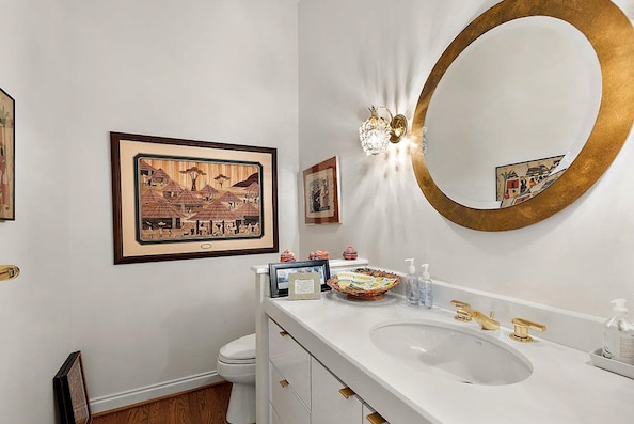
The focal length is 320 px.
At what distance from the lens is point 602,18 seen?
34.5 inches

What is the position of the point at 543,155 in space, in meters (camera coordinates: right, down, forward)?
(0.70, -0.17, 0.99)

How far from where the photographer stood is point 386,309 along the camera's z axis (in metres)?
1.31

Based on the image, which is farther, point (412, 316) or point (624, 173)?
point (412, 316)

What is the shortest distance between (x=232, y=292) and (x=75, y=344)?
1017 millimetres

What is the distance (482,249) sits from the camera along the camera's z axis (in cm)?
120

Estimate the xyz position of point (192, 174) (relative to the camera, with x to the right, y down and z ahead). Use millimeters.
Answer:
(-918, -276, 2313)

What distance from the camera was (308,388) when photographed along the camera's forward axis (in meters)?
1.12

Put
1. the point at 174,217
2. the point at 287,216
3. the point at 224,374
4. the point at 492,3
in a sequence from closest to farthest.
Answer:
the point at 492,3, the point at 224,374, the point at 174,217, the point at 287,216

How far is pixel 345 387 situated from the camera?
91 cm

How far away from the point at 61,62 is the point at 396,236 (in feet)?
7.09

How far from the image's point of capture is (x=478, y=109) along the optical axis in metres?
1.20

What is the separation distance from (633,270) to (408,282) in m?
0.73

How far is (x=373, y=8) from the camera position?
178cm

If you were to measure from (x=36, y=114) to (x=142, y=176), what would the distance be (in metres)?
0.73

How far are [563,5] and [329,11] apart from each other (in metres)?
1.65

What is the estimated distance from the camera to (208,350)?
93.2 inches

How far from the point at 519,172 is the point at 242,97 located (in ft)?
6.81

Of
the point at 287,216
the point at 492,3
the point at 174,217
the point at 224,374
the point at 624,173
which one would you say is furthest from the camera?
the point at 287,216

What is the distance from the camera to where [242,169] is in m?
2.50

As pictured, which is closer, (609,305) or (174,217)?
(609,305)

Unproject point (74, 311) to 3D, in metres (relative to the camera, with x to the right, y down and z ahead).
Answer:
(-1.54, 0.63, 1.98)

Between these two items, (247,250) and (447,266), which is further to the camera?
(247,250)
